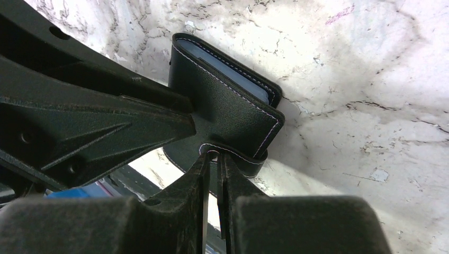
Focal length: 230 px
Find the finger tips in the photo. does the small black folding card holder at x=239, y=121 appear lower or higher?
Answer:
Higher.
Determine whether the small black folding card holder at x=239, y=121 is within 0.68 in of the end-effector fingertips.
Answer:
Nope.
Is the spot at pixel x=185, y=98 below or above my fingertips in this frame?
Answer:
Above.
